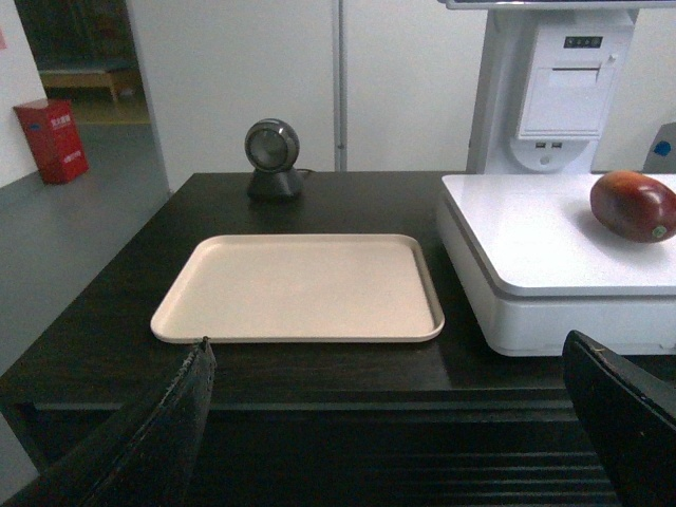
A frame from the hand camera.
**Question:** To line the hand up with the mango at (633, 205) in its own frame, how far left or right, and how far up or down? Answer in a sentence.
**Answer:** It's 25.5 centimeters to the right and 8.1 centimeters down in the gripper's frame.

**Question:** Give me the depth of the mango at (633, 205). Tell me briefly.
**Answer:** Close to 38.8 centimeters.

